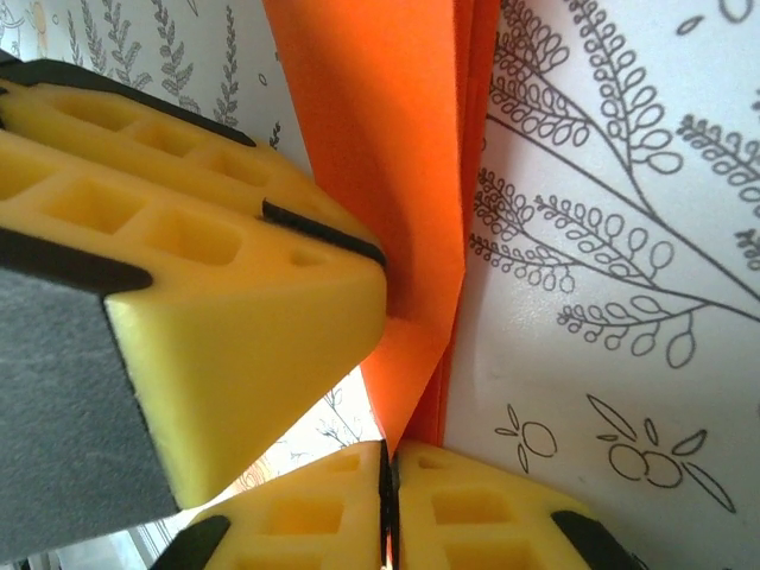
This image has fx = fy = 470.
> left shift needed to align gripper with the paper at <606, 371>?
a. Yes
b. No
b
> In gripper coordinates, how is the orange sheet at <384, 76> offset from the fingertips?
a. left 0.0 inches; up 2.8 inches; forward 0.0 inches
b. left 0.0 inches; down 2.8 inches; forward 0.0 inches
a
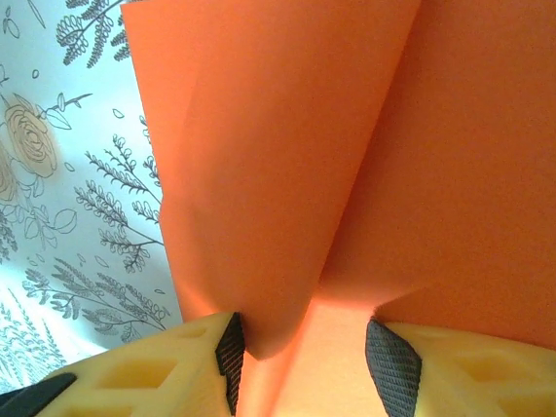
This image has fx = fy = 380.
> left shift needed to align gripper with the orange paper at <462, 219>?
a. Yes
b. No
b
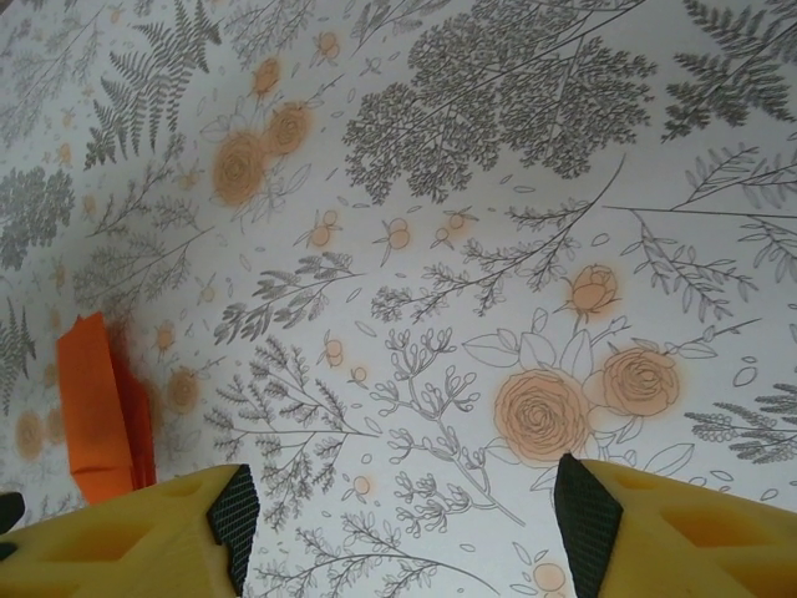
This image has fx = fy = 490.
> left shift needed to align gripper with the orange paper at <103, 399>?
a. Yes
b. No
a
